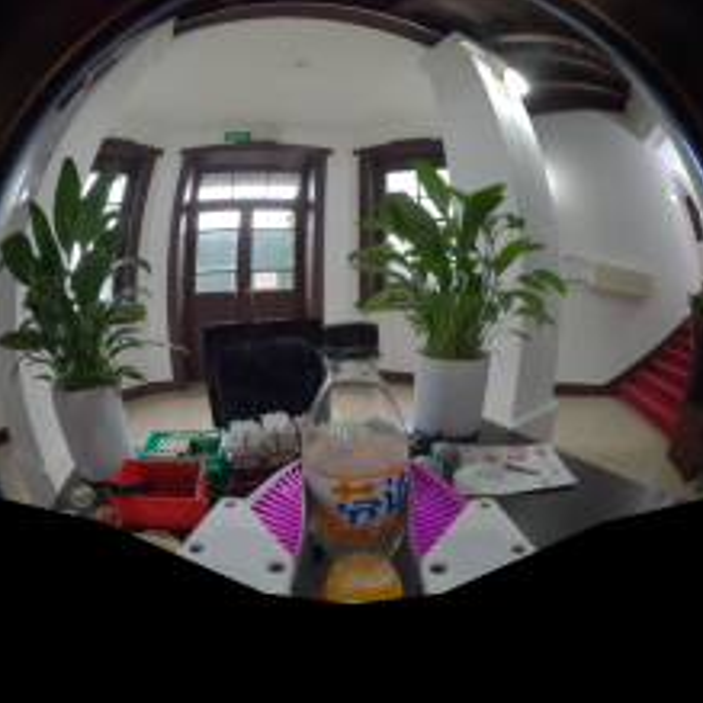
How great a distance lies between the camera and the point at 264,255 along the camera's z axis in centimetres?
324.1

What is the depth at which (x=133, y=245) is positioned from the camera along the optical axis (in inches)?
88.19

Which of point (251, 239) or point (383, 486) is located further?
point (251, 239)

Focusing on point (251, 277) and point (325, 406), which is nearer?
point (325, 406)

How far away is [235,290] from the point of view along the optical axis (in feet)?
10.476

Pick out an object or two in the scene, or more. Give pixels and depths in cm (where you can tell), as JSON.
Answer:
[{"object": "brown-framed double door", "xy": [248, 242], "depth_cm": 313.9}, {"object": "green-and-white packet", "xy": [171, 444], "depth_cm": 31.2}, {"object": "white pot", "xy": [91, 431]}, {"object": "green sign", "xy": [235, 136], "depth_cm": 250.9}, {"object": "dark table", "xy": [595, 499]}, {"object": "red staircase", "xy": [662, 383]}]

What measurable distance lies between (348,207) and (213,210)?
1.734m

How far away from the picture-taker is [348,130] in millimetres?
2844

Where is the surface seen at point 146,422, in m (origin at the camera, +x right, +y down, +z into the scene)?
(-1.753, 0.607, 1.849)

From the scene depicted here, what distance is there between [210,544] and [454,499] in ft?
0.298

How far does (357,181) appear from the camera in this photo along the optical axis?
3192 millimetres

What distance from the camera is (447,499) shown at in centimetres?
9.6

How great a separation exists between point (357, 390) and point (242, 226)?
362.2cm

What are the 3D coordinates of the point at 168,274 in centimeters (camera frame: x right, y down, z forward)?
(-207.9, -86.5, 259.4)

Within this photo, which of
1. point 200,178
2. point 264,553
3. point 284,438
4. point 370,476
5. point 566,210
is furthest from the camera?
point 200,178

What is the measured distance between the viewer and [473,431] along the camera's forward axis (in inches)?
17.05

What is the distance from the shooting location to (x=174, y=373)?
2.712m

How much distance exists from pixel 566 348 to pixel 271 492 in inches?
125.47
